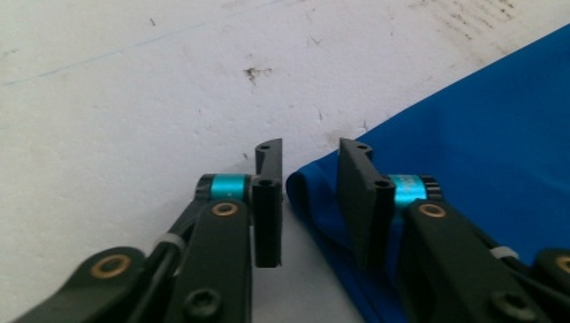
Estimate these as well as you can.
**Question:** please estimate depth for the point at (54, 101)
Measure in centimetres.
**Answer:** 12.0 centimetres.

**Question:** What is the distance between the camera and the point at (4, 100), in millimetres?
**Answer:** It's roughly 117 millimetres from the lens.

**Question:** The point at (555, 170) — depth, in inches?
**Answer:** 4.7 inches or so.

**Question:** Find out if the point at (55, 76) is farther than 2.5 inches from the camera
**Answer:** Yes.

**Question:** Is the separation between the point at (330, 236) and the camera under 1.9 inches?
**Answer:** No.

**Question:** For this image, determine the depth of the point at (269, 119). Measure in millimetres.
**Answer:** 128 millimetres or so.

